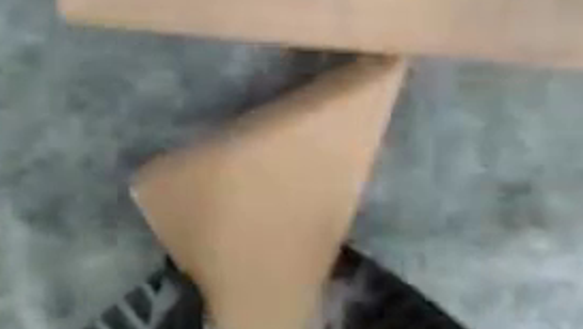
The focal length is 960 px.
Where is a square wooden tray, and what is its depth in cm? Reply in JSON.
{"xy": [494, 11], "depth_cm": 10.4}
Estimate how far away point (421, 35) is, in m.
0.104
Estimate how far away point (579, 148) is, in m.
0.122
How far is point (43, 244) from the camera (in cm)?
11.3
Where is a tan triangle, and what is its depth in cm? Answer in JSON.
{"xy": [272, 204], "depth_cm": 11.1}
